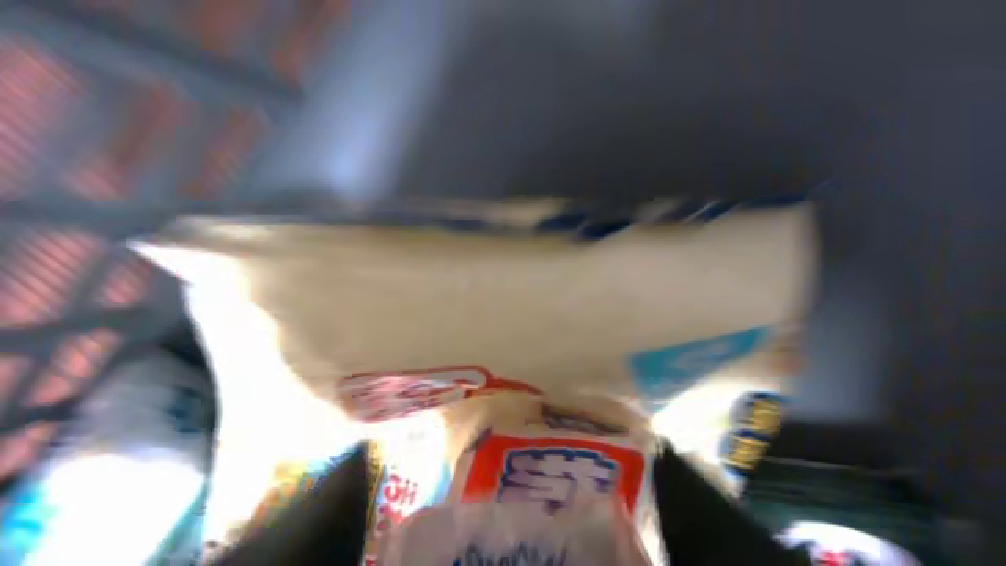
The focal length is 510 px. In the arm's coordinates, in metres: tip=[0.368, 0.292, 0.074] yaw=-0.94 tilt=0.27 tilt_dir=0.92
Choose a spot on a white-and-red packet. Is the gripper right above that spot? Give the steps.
White-and-red packet: pixel (503, 315)
Where the gripper would land: (517, 374)
Gap right in the picture ≈ -0.002 m
Gap up in the picture ≈ 0.025 m
Picture right, in the arm's axes = (cos(yaw), sin(yaw)) = (cos(-0.94), sin(-0.94)) = (0.590, -0.808)
Picture up, in the arm's axes = (-sin(yaw), cos(yaw)) = (0.808, 0.590)
Move = gap right × picture right + gap up × picture up = -0.002 × (0.590, -0.808) + 0.025 × (0.808, 0.590) = (0.019, 0.016) m
New position = tip + move = (0.368, 0.292) + (0.019, 0.016) = (0.387, 0.308) m
Length of the move = √(0.019² + 0.016²) = 0.025 m
Lined up (within 0.02 m)? 0.025 ≥ 0.02, so no
